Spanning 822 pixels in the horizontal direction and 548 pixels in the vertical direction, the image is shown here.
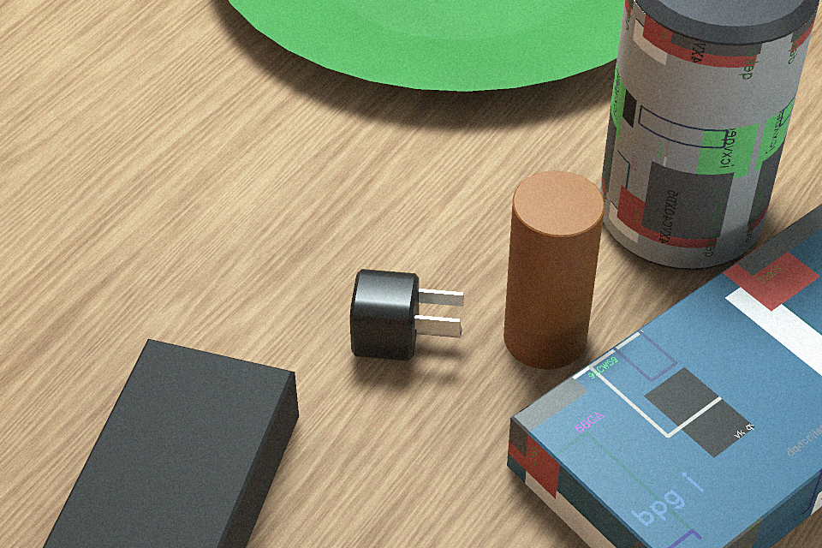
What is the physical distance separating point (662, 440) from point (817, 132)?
0.664 feet

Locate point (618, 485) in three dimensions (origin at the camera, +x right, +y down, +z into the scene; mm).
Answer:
(68, 69, 501)

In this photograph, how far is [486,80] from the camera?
0.649 metres

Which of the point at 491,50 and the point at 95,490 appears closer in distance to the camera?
the point at 95,490

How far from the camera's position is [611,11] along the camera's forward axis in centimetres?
68.9

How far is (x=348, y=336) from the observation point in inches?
22.89

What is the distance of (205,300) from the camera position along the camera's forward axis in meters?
0.593

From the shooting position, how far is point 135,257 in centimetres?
60.8

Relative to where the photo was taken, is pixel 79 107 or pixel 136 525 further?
pixel 79 107

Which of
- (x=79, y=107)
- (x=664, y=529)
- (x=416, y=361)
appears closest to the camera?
(x=664, y=529)

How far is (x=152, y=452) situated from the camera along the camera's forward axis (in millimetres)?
512

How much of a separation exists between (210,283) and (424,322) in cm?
9.3

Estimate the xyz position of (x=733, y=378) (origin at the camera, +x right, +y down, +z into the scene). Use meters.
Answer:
(0.111, 0.036, 0.530)

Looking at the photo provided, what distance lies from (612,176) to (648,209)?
0.020 m

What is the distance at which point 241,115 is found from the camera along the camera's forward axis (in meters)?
0.661

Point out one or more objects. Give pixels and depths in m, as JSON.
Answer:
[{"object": "charger", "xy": [396, 314], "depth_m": 0.552}]

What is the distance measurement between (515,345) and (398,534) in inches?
3.44

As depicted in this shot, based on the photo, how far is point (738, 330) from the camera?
54.4cm
